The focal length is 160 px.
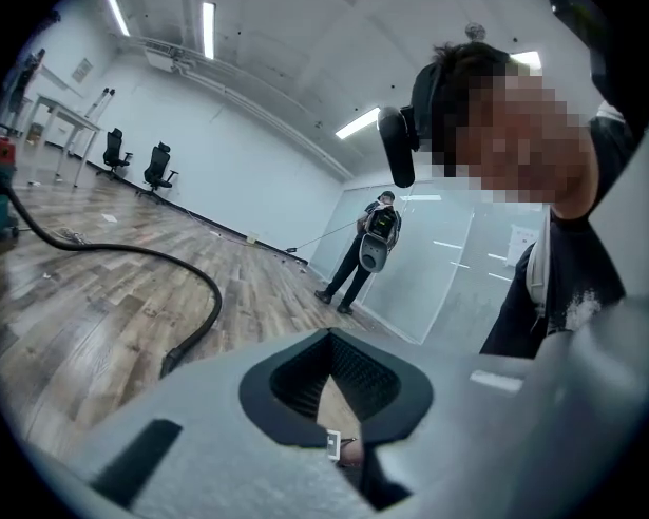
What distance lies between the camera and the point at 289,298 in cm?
154.7

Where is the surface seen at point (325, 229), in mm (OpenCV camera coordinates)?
(31, -848, 4448)

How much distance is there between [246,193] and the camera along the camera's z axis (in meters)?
3.29

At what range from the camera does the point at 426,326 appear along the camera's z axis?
161.7 cm

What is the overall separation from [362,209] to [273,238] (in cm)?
224.5

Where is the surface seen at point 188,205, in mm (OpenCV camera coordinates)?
(-2945, -1156, 2754)

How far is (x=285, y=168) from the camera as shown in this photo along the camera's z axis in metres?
3.55

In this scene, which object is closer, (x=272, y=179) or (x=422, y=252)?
(x=422, y=252)

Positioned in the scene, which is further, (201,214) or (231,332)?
(201,214)

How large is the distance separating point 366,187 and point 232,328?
147.49 inches

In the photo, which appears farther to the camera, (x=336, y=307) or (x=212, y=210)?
(x=212, y=210)

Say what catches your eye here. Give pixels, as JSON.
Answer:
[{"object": "hose", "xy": [144, 250]}]

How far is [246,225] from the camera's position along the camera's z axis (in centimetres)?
349.5

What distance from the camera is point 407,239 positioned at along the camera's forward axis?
2.23 metres

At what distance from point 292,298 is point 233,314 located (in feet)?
2.55

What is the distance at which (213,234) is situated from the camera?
7.878ft

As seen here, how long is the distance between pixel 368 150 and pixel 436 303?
4.02m

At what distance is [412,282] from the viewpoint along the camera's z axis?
197.1cm
